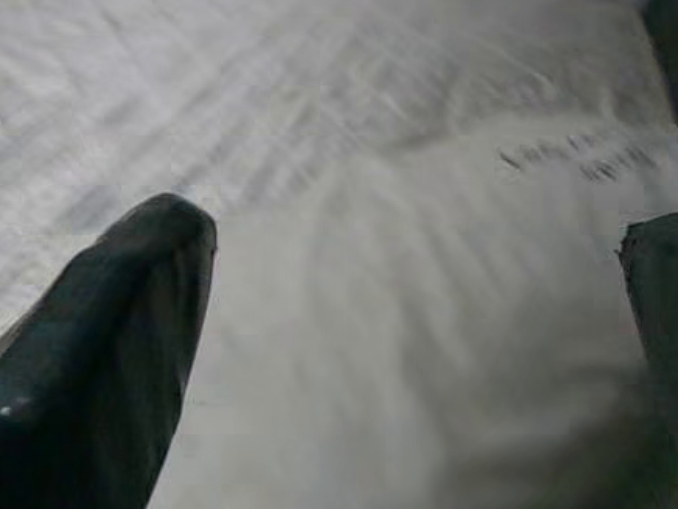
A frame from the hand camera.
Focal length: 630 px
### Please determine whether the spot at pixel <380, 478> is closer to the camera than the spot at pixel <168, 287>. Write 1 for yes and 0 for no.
0

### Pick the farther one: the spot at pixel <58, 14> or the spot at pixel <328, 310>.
The spot at pixel <58, 14>

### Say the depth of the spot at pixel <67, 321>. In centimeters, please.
6.6 cm

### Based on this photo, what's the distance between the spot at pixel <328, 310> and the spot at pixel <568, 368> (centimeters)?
13.9 cm

